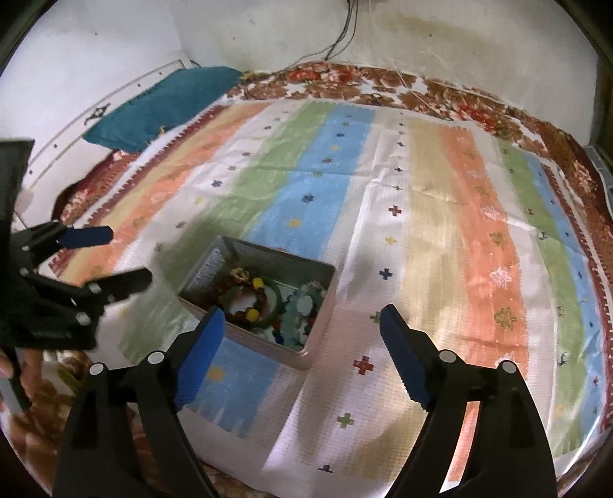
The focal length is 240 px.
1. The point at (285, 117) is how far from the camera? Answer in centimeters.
Measured from the camera, the point at (285, 117) is 58.3 cm away.
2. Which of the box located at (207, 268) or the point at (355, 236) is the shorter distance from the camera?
In the depth comparison of the box located at (207, 268) and the point at (355, 236), the closer one is the box located at (207, 268).
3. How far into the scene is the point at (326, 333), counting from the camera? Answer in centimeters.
From the lens, the point at (326, 333) is about 24.0 cm away.
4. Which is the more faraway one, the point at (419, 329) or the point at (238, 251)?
Of the point at (419, 329) and the point at (238, 251), the camera is farther from the point at (238, 251).
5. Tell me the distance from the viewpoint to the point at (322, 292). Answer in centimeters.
The camera sees the point at (322, 292) at a depth of 25.5 cm.
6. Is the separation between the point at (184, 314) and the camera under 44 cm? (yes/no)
yes
